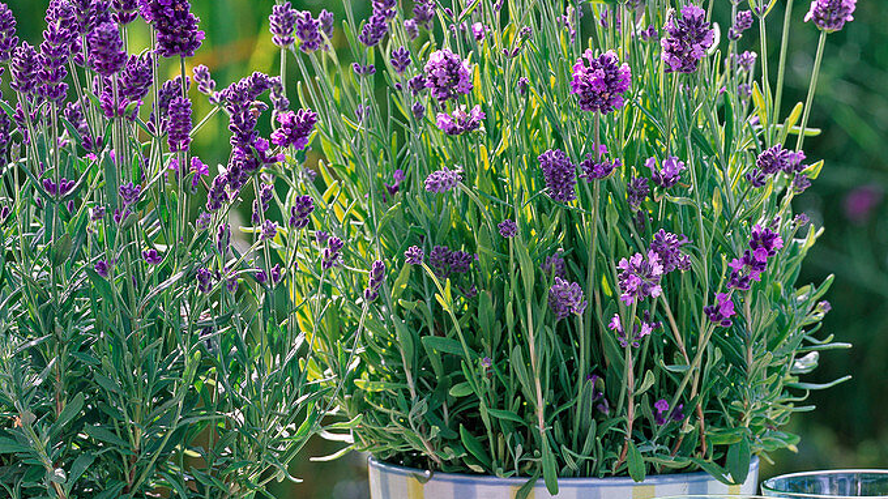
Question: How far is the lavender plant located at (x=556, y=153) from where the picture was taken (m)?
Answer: 0.904 m.

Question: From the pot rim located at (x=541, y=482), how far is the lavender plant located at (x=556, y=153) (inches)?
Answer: 5.3 in.

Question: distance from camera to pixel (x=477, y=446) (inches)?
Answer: 37.9 in.

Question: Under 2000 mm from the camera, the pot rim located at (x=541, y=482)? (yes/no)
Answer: Yes.

